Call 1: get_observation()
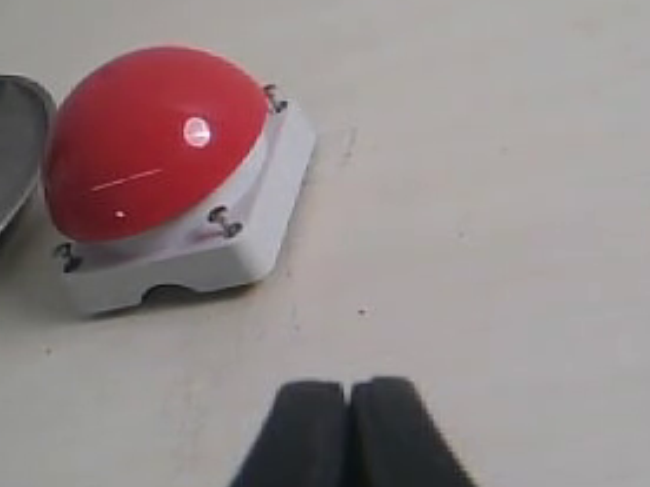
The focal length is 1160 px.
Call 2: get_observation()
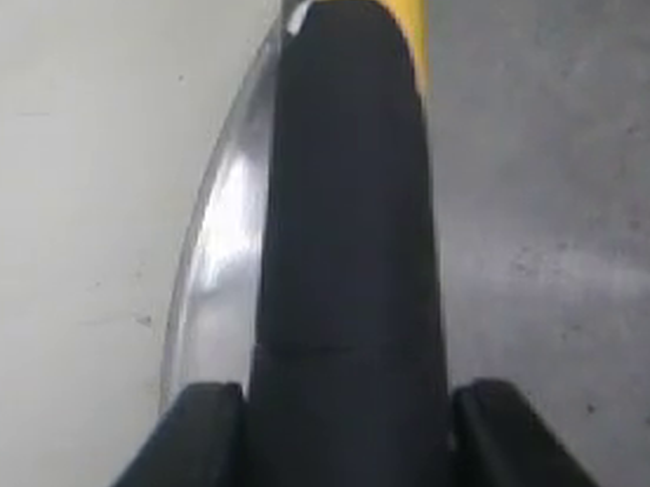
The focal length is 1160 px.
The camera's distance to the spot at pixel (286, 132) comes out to 115 mm.
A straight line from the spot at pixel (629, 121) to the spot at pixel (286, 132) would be 91 mm long.
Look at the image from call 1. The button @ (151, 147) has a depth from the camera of 406 mm.
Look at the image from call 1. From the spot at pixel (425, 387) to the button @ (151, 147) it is 129 mm.
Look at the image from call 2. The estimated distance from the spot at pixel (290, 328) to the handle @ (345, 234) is 10 mm.
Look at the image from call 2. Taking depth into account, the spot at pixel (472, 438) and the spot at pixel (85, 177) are 233 mm apart.
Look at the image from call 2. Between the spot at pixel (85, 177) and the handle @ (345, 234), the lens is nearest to the handle @ (345, 234).
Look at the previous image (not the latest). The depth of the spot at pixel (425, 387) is 357 mm.
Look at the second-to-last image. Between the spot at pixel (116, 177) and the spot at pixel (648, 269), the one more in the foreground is the spot at pixel (648, 269).
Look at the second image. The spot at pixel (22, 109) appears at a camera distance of 362 mm.
